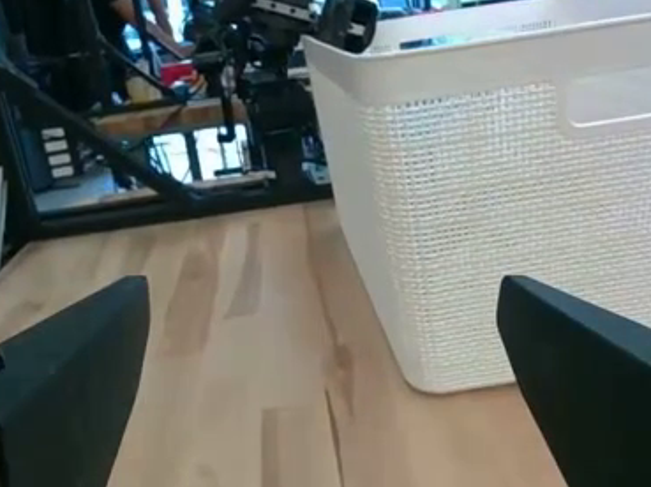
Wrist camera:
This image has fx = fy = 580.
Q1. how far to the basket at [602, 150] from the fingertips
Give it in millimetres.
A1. approximately 244 millimetres

